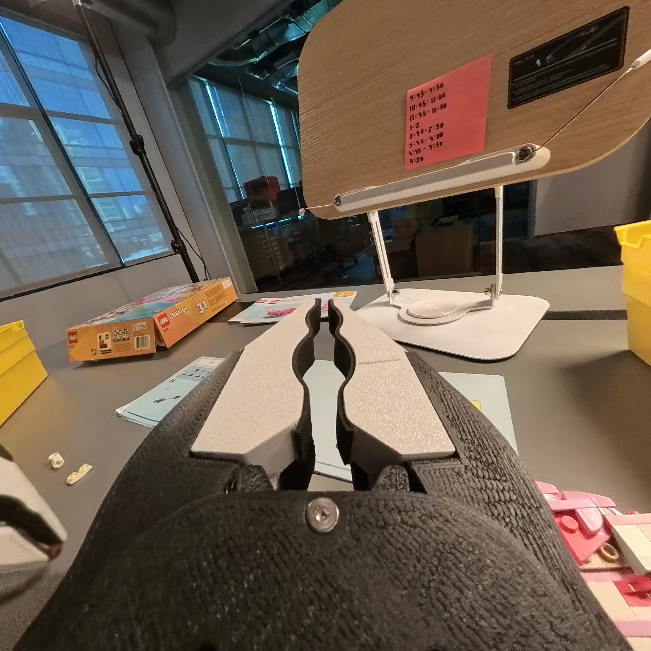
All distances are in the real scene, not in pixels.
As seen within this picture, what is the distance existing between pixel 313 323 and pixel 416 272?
114.44 inches

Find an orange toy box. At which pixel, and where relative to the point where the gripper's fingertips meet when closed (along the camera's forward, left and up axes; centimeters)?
[151, 317], offset (29.0, 28.2, 0.0)

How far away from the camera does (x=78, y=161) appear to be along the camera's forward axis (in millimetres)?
2590

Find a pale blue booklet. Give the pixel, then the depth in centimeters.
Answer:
(493, 405), 20.6 centimeters

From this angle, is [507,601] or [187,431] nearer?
[507,601]

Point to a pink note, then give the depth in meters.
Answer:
[446,116], 0.269 meters

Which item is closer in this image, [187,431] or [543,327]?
[187,431]

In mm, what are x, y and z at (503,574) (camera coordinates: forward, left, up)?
(43, -28, -39)

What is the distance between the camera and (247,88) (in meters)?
3.903

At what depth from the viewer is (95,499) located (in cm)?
20.7

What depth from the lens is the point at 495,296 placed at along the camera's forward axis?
333mm

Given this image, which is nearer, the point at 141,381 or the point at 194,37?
the point at 141,381

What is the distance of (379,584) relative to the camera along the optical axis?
0.042 meters

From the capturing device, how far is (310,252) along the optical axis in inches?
177.33

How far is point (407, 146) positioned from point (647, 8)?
0.173 meters

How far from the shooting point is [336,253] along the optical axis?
13.861ft

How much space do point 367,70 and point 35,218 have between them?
3.266 metres

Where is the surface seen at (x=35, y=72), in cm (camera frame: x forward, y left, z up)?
(234.4, 249.2, 217.5)

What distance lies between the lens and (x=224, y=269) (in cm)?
353.8

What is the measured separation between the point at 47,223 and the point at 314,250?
3.118 meters
